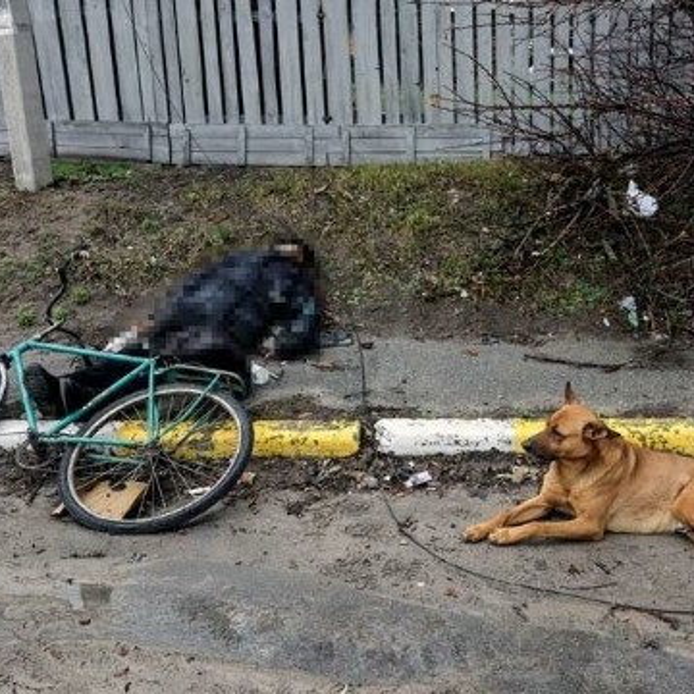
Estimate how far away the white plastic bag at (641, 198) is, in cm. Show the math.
Edges: (625, 191), (656, 214)
True size ≈ 25.8 cm
Size in the image = √((656 - 625)² + (214 - 191)²) = 39 px
Focal length ≈ 1000 px
Distance from the camera = focal length × true size / size in the image = 1000 × 25.8 / 39 = 661.5 cm
